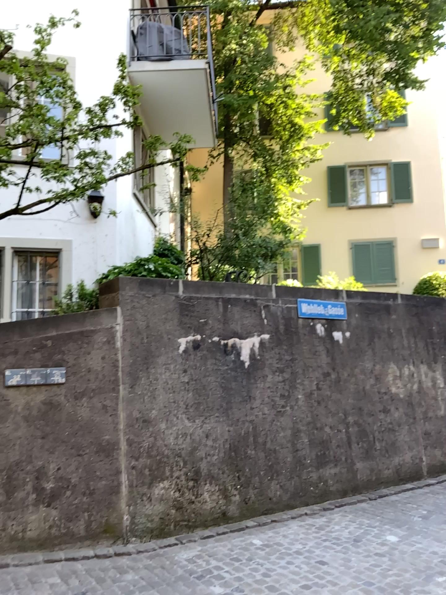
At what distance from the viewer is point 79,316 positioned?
13.1ft

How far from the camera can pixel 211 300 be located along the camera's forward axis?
4.80 metres

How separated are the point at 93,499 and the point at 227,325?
195 centimetres

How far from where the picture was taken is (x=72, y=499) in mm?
3699

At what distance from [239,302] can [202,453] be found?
1476 mm

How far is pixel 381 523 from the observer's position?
14.8 feet

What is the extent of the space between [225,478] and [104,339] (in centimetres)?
169

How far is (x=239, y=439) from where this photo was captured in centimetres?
470

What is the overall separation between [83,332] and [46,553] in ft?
5.24

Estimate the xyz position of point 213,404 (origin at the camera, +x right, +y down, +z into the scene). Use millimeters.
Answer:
(-94, 1001, 4590)

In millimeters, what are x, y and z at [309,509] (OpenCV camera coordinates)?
(820, 2056, 4805)

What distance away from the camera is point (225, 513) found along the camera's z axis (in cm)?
443

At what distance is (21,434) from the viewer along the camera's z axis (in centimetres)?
362

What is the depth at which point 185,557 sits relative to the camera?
142 inches

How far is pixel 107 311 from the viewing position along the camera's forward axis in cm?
414

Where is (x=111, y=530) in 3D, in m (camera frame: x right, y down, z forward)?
(-0.86, 1.78, 3.80)
